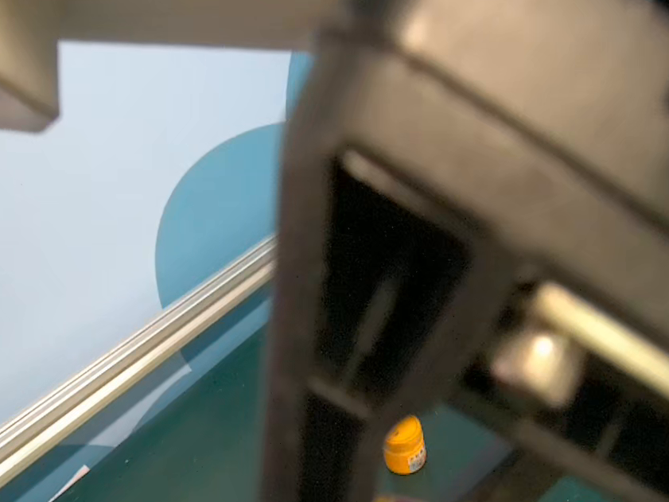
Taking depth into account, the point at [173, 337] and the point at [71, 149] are 17.3 centimeters apart.
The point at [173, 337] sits 52.1 centimeters from the camera.
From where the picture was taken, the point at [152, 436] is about 49.1 centimeters away.
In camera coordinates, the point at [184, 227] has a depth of 56.7 centimeters.
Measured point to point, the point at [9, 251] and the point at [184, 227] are 16.0 centimeters apart.
